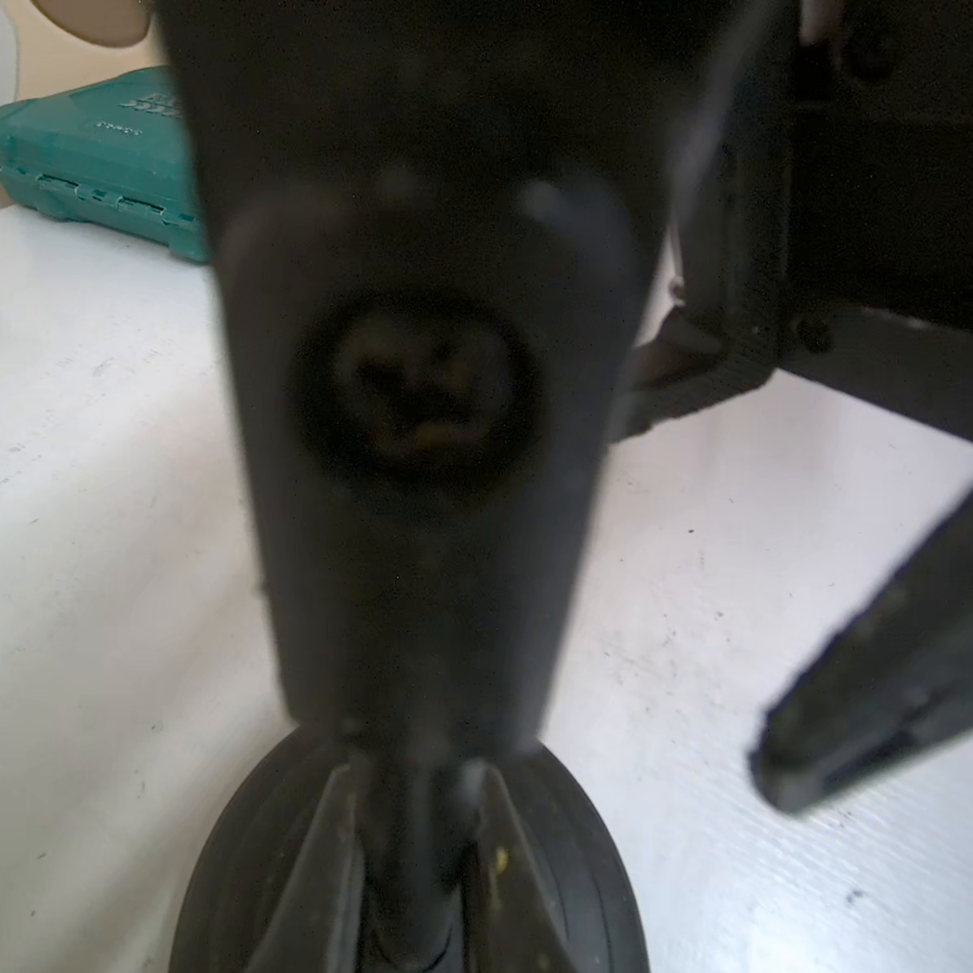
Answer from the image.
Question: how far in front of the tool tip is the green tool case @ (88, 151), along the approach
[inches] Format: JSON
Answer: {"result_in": 13.5}

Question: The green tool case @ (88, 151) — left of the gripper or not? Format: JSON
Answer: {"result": true}

